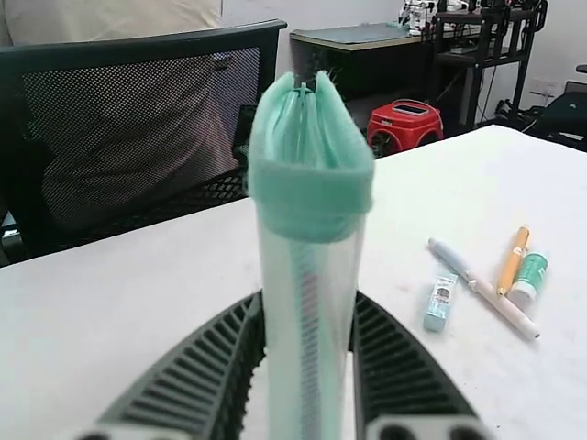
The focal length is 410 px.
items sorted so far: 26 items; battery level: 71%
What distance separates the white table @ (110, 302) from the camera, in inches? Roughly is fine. 16
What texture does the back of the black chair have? The chair back has a see-through mesh texture.
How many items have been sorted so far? 26 items have been sorted so far.
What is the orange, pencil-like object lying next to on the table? It is lying next to a small green and white cylinder.
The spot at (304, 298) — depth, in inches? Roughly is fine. 4
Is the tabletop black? No, it's white.
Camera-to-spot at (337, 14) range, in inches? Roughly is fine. 102
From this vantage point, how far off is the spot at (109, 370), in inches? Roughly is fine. 13
